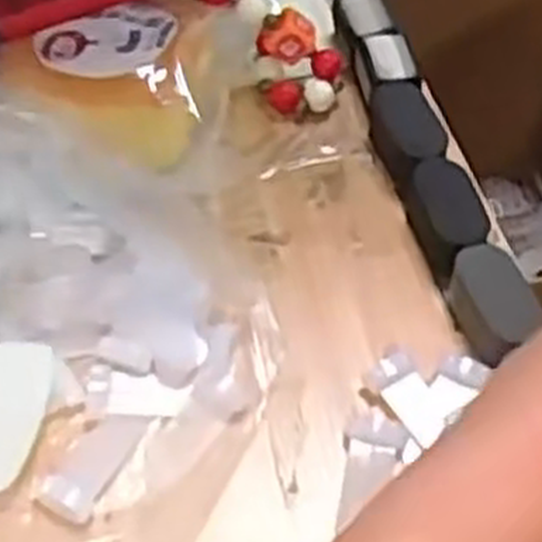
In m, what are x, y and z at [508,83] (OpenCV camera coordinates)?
(0.242, -0.190, 1.103)

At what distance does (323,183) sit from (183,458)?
11.4cm

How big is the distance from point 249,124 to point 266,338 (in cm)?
9.3

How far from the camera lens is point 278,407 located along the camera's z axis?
334 mm

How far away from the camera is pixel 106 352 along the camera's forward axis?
1.114 ft

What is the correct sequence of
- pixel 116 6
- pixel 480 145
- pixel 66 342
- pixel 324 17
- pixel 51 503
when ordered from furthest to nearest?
pixel 480 145 → pixel 324 17 → pixel 116 6 → pixel 66 342 → pixel 51 503

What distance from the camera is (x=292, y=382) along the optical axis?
0.340 metres

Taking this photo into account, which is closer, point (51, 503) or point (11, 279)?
point (51, 503)

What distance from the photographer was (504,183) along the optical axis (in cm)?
120.1

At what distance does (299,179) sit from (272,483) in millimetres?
114

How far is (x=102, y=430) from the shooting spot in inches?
12.81

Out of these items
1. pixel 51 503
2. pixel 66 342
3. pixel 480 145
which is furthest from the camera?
pixel 480 145

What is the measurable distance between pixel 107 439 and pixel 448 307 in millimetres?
115

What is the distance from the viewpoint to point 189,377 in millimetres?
338

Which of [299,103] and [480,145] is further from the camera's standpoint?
[480,145]

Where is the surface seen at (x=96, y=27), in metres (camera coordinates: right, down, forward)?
(-0.059, -0.083, 0.368)

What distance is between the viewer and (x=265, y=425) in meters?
0.331

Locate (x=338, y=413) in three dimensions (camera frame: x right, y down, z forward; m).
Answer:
(0.020, 0.042, 0.332)

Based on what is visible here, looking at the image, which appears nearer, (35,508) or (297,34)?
(35,508)

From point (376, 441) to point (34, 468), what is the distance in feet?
0.325

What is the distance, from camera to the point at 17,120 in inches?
12.31

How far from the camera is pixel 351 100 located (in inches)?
16.05

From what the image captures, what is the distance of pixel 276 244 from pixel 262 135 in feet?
0.167
